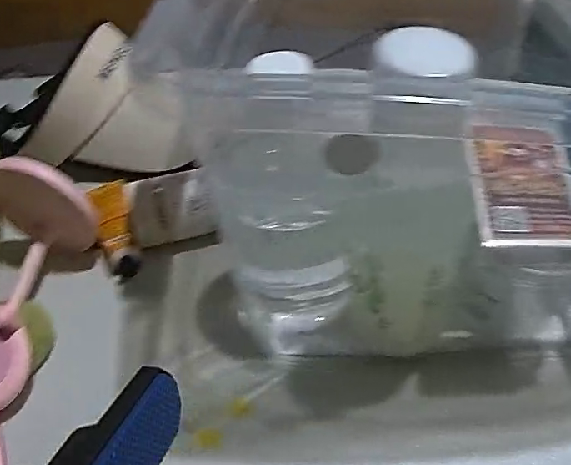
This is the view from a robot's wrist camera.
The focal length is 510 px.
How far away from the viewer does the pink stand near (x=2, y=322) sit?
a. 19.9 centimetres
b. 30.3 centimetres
b

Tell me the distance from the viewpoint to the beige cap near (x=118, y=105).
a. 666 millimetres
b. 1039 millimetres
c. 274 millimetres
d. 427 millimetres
d

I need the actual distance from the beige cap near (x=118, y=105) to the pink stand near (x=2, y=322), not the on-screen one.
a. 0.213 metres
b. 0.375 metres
a

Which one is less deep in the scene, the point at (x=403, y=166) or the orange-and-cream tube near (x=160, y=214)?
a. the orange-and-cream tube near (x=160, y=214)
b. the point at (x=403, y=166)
b

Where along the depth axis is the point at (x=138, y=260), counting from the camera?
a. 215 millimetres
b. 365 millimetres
b

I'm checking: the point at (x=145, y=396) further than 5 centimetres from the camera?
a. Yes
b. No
a

